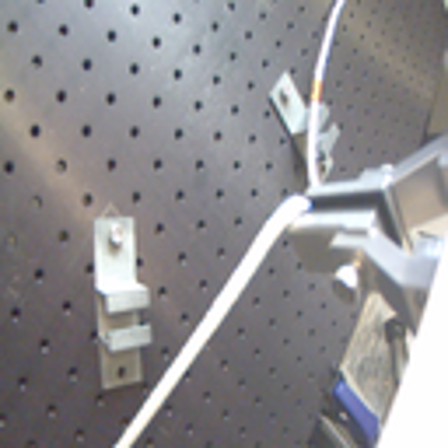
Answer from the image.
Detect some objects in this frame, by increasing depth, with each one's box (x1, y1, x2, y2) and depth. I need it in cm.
1. silver metal bracket: [94, 217, 150, 388], 21.7 cm
2. silver metal bracket: [270, 74, 340, 178], 31.9 cm
3. silver metal bracket: [340, 290, 396, 420], 65.4 cm

